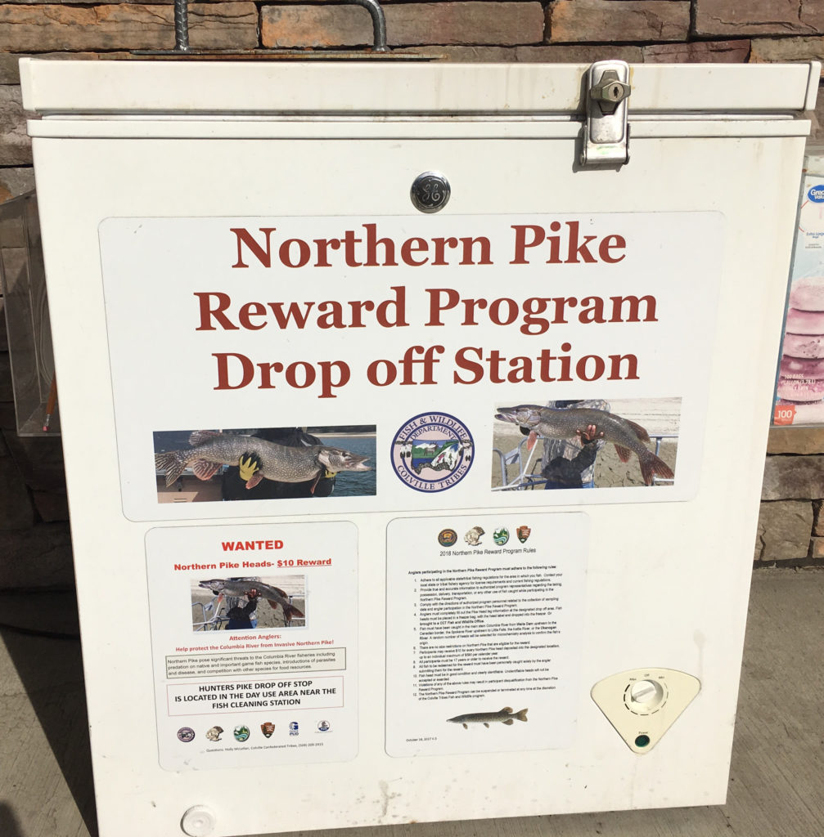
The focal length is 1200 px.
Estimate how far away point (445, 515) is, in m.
1.239
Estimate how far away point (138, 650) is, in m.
1.256
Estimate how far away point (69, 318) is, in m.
1.141
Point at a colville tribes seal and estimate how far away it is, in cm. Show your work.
Location: (433, 452)
Edge pixels: (395, 472), (469, 431)
Size in pixels = √((469 − 395)² + (472 − 431)²) = 85 px
Physical size ≈ 8.5 cm
Distance = focal length × physical size / size in pixels = 1200 × 8.5 / 85 = 120.0 cm
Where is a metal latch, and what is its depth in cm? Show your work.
Location: (606, 114)
Edge pixels: (603, 165), (610, 61)
Size in pixels = √((610 − 603)² + (165 − 61)²) = 104 px
Physical size ≈ 9.8 cm
Distance = focal length × physical size / size in pixels = 1200 × 9.8 / 104 = 113.1 cm
